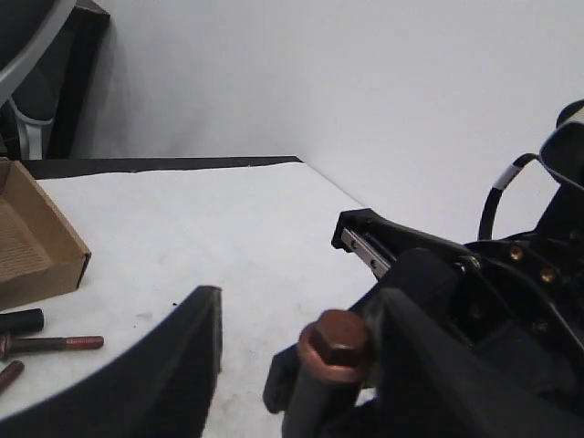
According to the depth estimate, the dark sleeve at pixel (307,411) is 116 millimetres from the camera.
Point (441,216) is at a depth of 733 millimetres.
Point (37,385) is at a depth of 311 millimetres.
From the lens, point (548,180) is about 623 millimetres away.
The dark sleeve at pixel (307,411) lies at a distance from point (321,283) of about 445 millimetres.
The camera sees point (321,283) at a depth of 558 millimetres.
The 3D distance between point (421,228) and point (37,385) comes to 596 millimetres.
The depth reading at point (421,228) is 756 millimetres.
